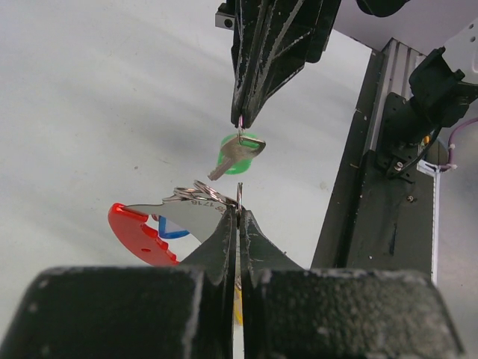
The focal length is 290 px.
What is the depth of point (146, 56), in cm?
46.2
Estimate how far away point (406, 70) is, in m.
0.633
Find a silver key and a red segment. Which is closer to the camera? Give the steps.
Silver key: pixel (234, 151), depth ≈ 16.1 cm
Red segment: pixel (137, 235), depth ≈ 18.8 cm
Compare the depths: 16.1 < 18.8
Answer: silver key
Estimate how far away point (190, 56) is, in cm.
48.7
